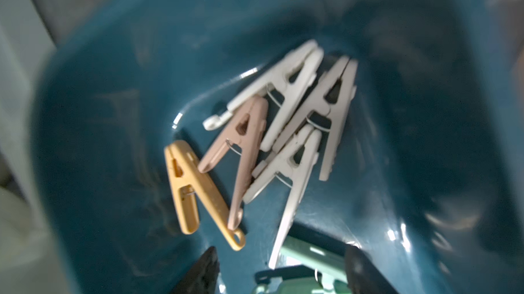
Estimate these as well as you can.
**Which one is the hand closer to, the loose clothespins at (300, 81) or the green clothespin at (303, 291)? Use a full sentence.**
Between the loose clothespins at (300, 81) and the green clothespin at (303, 291), the closer to the fingers is the green clothespin.

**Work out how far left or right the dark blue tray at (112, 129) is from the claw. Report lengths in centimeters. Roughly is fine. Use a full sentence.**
The TCP must translate sideways to align with the dark blue tray at (112, 129), by 9 cm to the left.

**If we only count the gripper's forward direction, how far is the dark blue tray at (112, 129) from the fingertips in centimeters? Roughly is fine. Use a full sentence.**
The gripper's remaining advance to be level with the dark blue tray at (112, 129) is 3 cm.

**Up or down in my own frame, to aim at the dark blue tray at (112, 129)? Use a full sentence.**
For the jaws to point directly at the dark blue tray at (112, 129), the camera frame direction is up.

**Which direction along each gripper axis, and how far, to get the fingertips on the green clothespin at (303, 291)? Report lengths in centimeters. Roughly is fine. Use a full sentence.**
Shift 2 cm to the right, 4 cm down and 1 cm forward.

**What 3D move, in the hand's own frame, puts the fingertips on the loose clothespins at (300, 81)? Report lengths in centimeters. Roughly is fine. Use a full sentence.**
It's 1 cm to the right, 7 cm up and 4 cm forward.

